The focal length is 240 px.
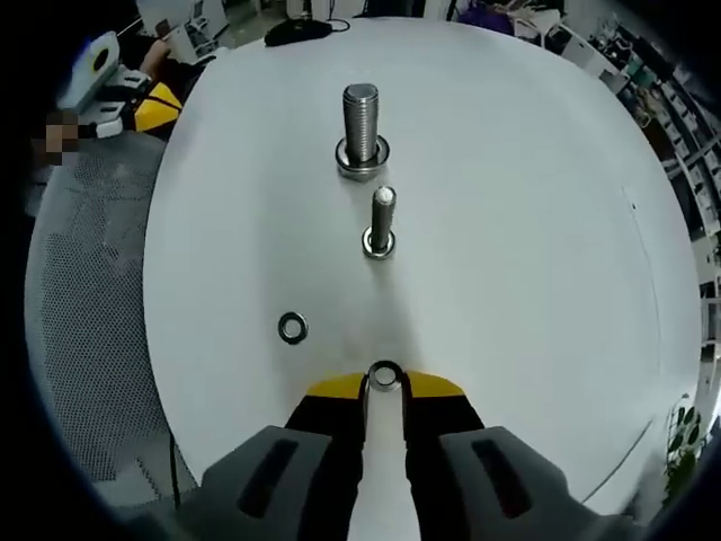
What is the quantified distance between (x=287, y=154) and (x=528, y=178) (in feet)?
0.67

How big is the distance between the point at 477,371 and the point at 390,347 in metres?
0.06

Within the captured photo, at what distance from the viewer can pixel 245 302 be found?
0.456 ft

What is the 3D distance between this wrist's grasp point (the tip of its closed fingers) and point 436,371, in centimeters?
2.8

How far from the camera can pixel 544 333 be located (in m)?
0.14

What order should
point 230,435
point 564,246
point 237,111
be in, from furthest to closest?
point 237,111
point 564,246
point 230,435

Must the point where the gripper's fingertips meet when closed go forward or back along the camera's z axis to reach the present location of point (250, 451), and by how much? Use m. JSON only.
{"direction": "back", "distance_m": 0.085}

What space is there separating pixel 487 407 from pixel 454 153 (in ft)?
0.62

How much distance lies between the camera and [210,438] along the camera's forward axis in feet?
0.37

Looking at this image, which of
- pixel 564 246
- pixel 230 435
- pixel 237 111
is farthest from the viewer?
pixel 237 111

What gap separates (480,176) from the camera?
16.4 cm

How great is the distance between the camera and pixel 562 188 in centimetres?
16.6

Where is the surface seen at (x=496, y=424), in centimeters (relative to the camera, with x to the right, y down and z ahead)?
(8.4, 10.7, 12.2)

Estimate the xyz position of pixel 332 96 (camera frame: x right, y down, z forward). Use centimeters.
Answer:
(-3.9, -16.7, 18.4)

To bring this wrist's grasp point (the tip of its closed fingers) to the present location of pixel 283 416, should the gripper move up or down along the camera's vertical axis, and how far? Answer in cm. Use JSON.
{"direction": "down", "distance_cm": 3.8}

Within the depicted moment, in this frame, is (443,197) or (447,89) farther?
(447,89)

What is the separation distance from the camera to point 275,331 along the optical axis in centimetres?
13.5

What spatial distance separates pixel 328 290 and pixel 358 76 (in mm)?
227

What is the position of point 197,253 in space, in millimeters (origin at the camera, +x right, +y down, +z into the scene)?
(-135, -12, 146)

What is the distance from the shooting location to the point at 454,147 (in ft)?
0.56

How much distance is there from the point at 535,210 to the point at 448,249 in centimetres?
9.2

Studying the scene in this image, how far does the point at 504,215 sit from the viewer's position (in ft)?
0.51

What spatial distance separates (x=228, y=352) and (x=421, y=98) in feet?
0.89

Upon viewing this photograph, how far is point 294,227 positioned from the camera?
0.495 ft

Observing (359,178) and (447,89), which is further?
(447,89)

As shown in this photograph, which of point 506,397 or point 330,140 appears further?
point 330,140

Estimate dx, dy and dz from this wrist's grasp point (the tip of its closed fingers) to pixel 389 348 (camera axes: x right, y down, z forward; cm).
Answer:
(-0.2, -0.8, 0.7)
